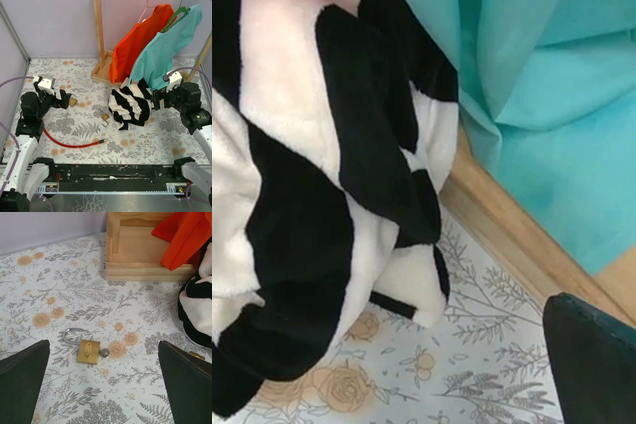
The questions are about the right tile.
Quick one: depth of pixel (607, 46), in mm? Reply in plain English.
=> Pixel (607, 46) lies at roughly 393 millimetres from the camera.
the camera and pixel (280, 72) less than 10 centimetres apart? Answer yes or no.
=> no
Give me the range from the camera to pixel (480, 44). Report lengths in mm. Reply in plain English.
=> Measured from the camera, pixel (480, 44) is 295 millimetres away.
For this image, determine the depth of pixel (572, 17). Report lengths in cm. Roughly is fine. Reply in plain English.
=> In this image, the depth of pixel (572, 17) is roughly 35 centimetres.
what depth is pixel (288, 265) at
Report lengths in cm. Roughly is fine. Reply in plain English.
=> Pixel (288, 265) lies at roughly 30 centimetres from the camera.
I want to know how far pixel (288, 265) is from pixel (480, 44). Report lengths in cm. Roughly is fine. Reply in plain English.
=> The real-world distance between pixel (288, 265) and pixel (480, 44) is approximately 15 centimetres.
